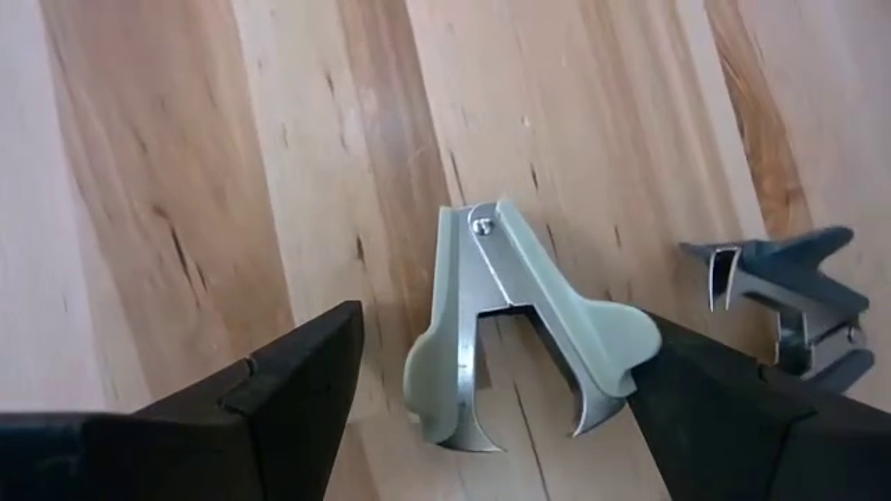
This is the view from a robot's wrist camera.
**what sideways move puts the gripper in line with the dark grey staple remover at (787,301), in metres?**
Right: 0.071 m.

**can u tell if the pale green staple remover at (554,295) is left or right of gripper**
Right.

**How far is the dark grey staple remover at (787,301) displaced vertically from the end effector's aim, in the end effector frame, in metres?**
Up: 0.009 m.

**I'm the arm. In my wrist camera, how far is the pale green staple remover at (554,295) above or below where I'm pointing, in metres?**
Up: 0.014 m.

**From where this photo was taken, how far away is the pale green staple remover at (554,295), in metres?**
0.096 m.

